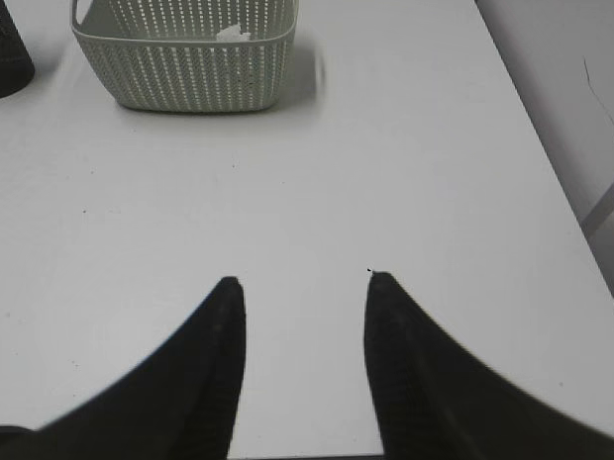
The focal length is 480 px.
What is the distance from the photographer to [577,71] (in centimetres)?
45.4

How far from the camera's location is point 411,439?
82mm

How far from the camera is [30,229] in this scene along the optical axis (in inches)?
15.81

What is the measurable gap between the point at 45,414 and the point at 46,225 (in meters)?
0.157

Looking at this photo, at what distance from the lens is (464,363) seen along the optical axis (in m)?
0.081

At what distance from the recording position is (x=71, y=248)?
39.2cm

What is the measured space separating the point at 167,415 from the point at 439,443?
0.120ft

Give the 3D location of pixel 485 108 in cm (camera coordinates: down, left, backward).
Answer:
(-12.8, -18.7, -50.4)

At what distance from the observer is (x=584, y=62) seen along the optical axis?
44.8cm

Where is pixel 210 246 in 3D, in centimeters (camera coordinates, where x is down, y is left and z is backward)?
(1.4, 7.8, -39.5)

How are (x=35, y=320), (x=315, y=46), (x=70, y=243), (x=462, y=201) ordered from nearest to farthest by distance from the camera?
(x=35, y=320), (x=70, y=243), (x=462, y=201), (x=315, y=46)

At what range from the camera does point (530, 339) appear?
0.354 m

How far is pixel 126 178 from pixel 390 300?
0.383 m

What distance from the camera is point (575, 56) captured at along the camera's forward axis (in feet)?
1.500

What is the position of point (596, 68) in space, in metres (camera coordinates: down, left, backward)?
(-0.146, -0.262, -0.436)

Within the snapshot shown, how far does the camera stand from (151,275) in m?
0.378

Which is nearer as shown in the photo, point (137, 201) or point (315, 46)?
point (137, 201)

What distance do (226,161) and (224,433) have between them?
1.228 ft

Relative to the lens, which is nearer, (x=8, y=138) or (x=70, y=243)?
(x=70, y=243)

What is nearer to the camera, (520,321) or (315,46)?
(520,321)

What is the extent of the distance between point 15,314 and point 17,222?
87mm

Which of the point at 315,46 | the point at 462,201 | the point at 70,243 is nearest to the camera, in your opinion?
the point at 70,243

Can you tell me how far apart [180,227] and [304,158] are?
0.131 m
